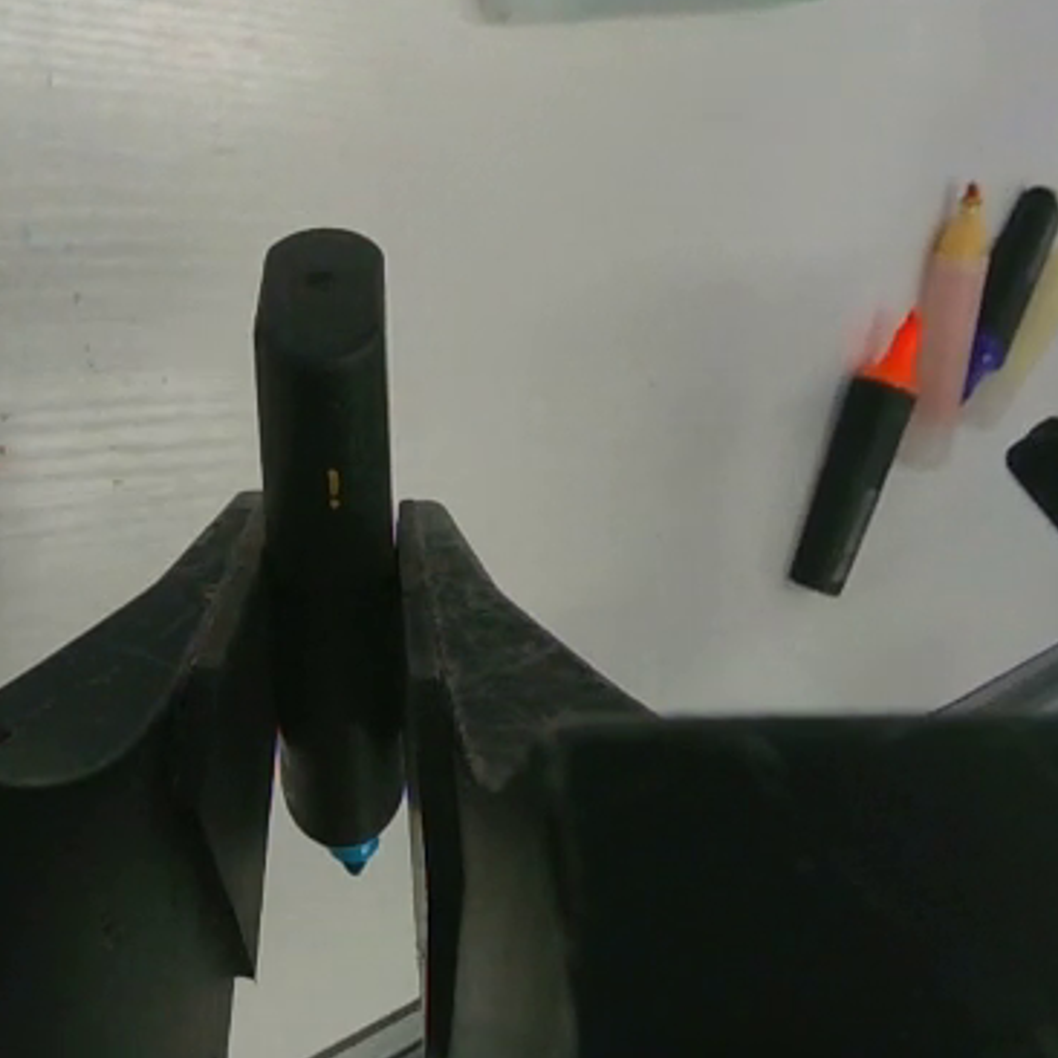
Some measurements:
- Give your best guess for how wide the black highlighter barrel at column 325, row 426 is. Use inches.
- 0.5 inches
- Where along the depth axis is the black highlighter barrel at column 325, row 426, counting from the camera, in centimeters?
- It's roughly 10.2 centimeters from the lens.
